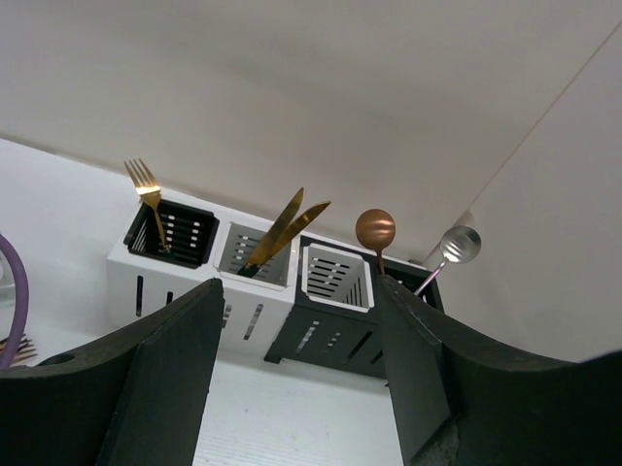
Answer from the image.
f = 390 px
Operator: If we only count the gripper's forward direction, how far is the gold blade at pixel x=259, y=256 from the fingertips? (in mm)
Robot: 189mm along the approach axis.
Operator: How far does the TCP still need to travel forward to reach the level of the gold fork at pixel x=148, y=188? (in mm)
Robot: The gold fork at pixel x=148, y=188: 226mm.
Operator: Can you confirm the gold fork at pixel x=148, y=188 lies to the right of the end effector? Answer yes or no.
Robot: no
